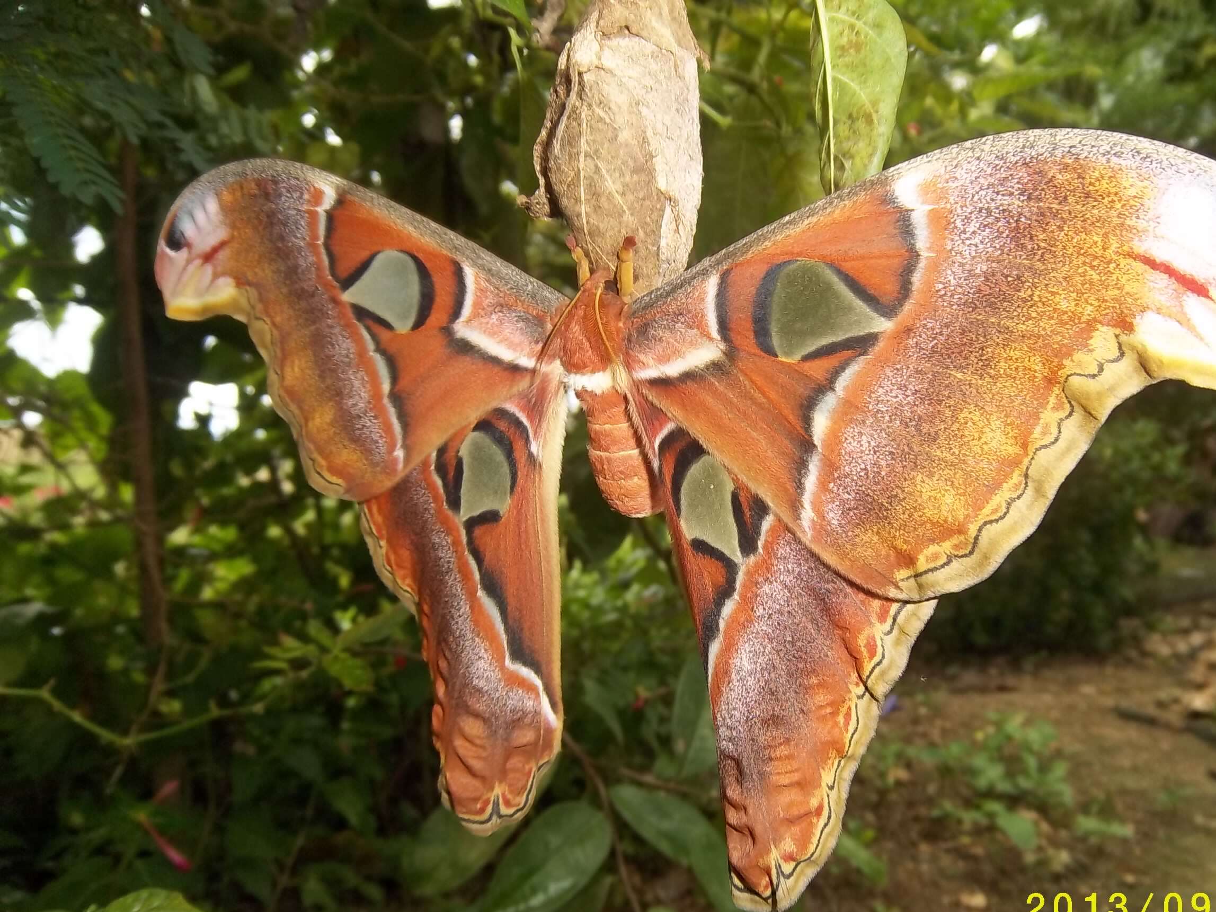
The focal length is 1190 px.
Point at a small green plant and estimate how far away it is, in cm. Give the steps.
Pixel: (1012, 782)
Edges: (919, 747), (1129, 834)
Apparent size = sqrt((1129 - 919)**2 + (834 - 747)**2) = 227 px
Physical size ~ 20.0 cm
Depth = focal length * physical size / apparent size = 1190 * 20.0 / 227 = 104.8 cm
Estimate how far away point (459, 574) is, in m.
0.443
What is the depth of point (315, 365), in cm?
42.7
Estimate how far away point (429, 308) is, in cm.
41.8
